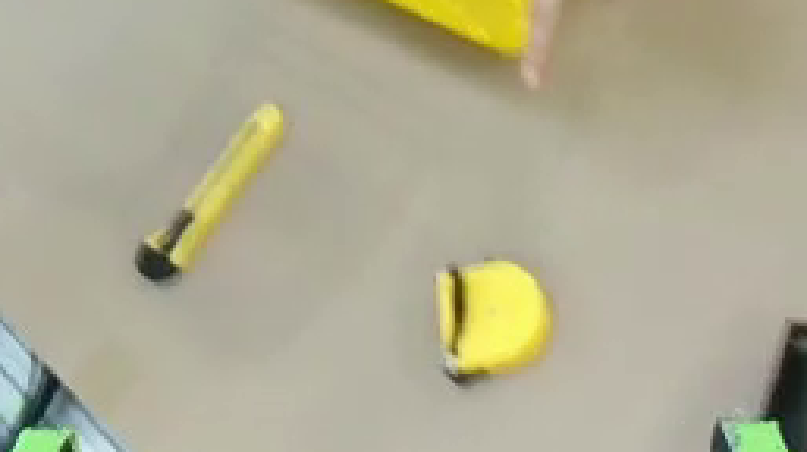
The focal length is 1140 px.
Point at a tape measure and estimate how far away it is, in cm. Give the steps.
Pixel: (491, 318)
Edge pixels: (436, 323), (552, 314)
Size in pixels = sqrt((552 - 436)^2 + (323 - 314)^2) = 116 px
Real size ≈ 6.4 cm
Distance from the camera = focal length * real size / size in pixels = 1140 * 6.4 / 116 = 62.9 cm
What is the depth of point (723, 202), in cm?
61.1
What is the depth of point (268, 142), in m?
0.767
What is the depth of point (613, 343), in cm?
59.6
